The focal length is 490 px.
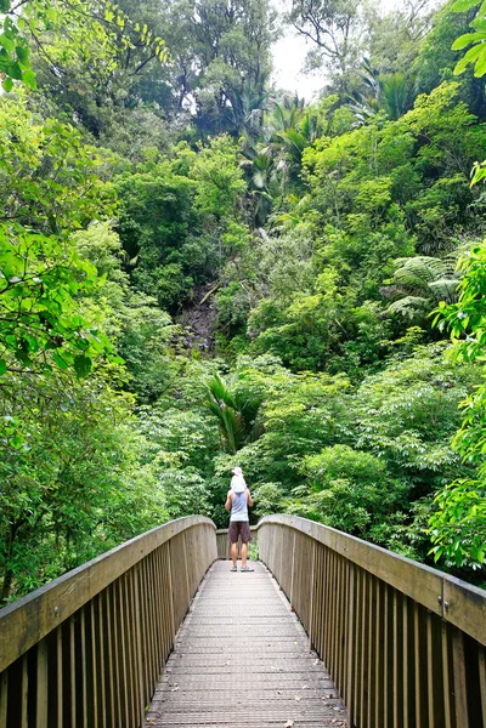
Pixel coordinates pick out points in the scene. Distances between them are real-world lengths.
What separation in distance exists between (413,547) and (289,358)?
9.72 m

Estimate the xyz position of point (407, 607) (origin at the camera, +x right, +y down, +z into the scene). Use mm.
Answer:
(571, 844, 1709)

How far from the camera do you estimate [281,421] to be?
13258 millimetres

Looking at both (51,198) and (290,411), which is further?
(290,411)

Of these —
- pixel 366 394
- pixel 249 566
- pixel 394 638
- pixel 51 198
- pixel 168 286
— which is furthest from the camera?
pixel 168 286

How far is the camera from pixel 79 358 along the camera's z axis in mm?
1951

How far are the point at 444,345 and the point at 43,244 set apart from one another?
11.9 metres

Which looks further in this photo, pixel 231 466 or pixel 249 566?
pixel 231 466

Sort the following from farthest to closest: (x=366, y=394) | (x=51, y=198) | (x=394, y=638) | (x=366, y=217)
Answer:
(x=366, y=217) → (x=366, y=394) → (x=51, y=198) → (x=394, y=638)

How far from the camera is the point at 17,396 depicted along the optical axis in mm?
3150

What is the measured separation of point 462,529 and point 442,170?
787 inches

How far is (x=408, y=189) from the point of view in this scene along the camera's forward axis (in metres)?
19.8

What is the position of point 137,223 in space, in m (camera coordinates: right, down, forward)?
(-5.33, -7.11, 25.00)

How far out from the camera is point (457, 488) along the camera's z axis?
3.98 metres

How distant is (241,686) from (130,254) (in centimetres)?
2422

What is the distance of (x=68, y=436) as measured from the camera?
15.9 feet

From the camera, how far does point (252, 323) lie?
794 inches

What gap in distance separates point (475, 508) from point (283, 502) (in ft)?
28.3

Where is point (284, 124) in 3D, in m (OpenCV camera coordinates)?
(2.40, -13.76, 28.28)

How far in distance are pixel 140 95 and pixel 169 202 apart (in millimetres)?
14164

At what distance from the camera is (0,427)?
2.61m

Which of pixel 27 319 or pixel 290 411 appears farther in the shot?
pixel 290 411

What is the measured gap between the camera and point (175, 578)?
14.3 feet
